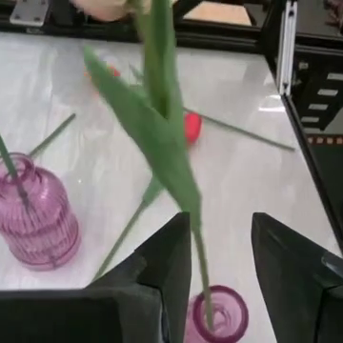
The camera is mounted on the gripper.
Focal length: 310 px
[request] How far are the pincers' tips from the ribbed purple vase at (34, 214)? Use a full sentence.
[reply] The ribbed purple vase at (34, 214) lies roughly 0.185 m from the fingertips.
